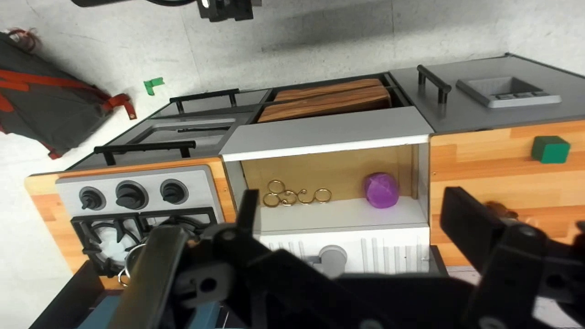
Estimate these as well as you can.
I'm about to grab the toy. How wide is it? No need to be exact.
6 cm
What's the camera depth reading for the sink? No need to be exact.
63 cm
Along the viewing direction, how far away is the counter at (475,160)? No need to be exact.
50 cm
